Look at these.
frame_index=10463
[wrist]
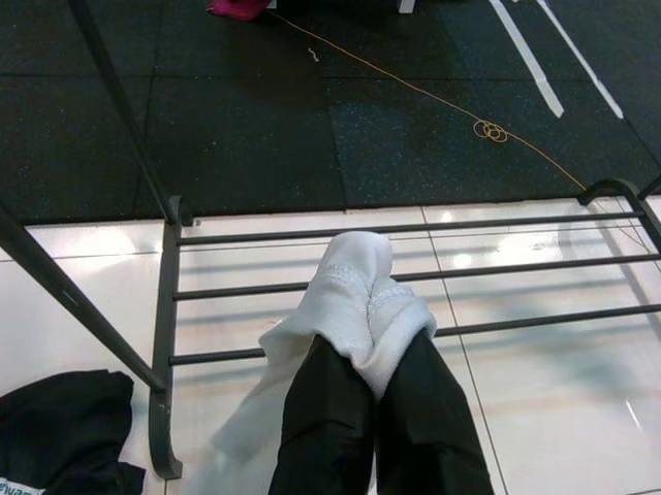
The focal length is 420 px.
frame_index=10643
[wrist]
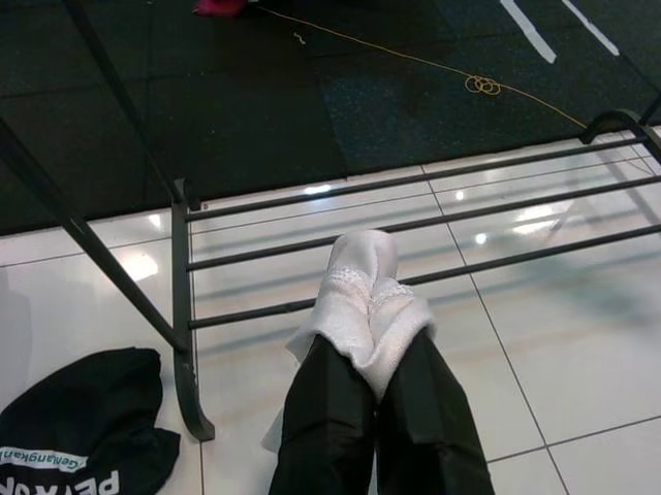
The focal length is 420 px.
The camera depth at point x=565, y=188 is 96.1 centimetres.
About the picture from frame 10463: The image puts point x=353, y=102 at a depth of 111.0 centimetres.
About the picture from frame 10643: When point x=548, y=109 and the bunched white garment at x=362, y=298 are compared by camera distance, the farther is point x=548, y=109.
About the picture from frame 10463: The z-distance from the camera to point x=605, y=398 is 79.6 centimetres.
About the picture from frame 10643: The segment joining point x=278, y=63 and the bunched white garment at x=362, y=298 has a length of 120.8 centimetres.
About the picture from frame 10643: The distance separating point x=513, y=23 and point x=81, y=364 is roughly 144.0 centimetres.
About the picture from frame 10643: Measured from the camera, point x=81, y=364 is 70.2 centimetres away.
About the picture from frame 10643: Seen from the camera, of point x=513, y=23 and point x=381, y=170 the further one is point x=513, y=23.
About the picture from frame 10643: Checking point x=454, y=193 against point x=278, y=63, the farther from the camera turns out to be point x=278, y=63.
